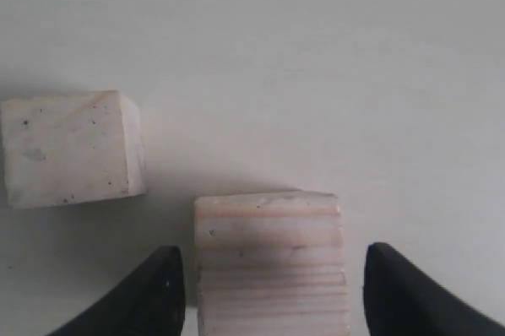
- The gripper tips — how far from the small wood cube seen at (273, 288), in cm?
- 1.9 cm.
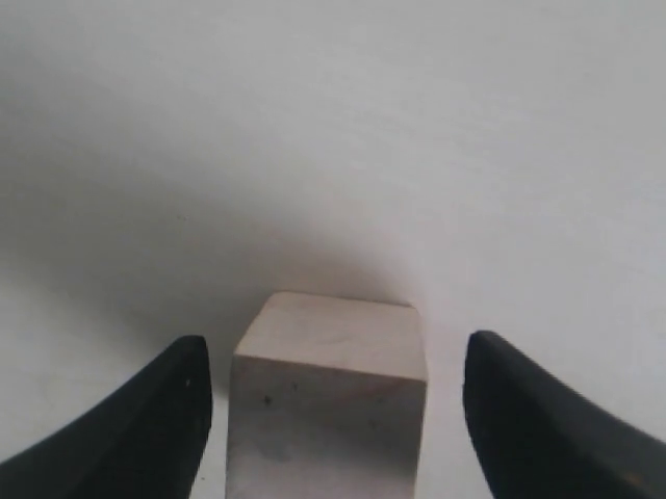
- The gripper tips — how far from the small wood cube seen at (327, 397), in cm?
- 1.7 cm.
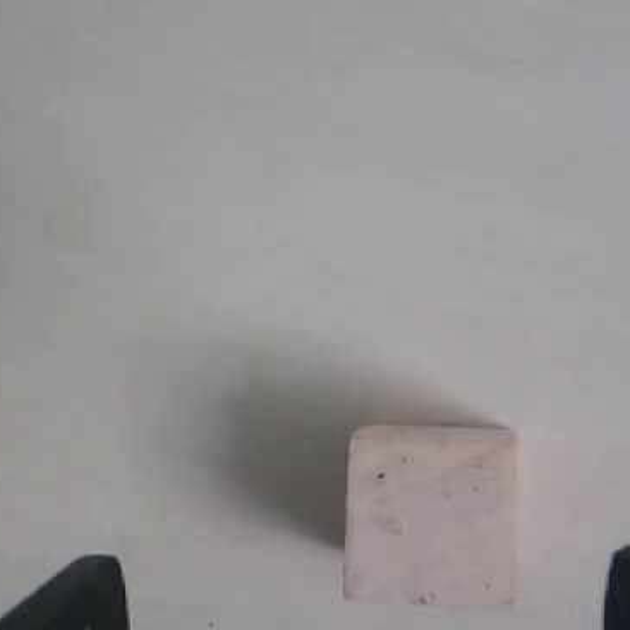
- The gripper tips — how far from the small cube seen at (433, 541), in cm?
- 7.7 cm.
